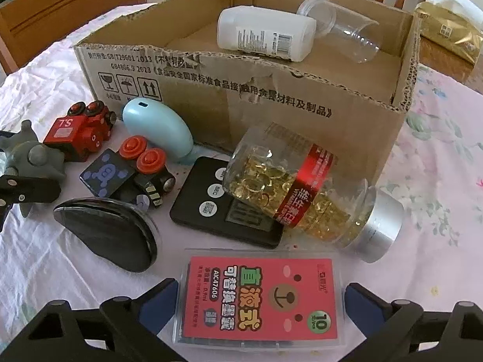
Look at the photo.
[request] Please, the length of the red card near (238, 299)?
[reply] 7.7 centimeters.
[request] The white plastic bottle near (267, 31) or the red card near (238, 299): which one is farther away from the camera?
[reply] The white plastic bottle.
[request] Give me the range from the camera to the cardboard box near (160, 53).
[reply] 15.1 centimeters.
